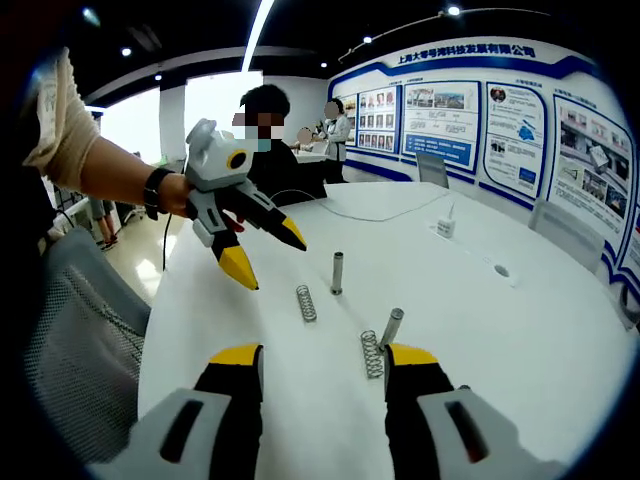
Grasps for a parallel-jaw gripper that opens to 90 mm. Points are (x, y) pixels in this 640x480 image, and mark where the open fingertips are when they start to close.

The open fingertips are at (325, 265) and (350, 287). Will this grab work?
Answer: Yes

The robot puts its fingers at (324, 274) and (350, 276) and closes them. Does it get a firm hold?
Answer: Yes

